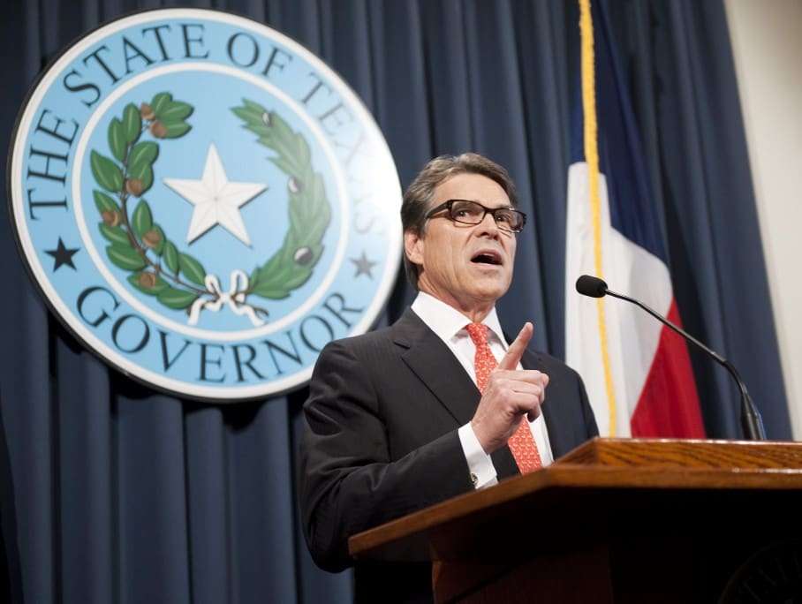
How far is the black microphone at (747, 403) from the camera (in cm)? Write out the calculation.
Opposite edges: (580, 275), (765, 437)
Actual size across the view ≈ 37.3 cm
Size in pixels = √((765 − 580)² + (437 − 275)²) = 246 px
Focal length ≈ 2090 px
Distance from the camera = focal length × actual size ÷ size in pixels = 2090 × 37.3 ÷ 246 = 316.9 cm
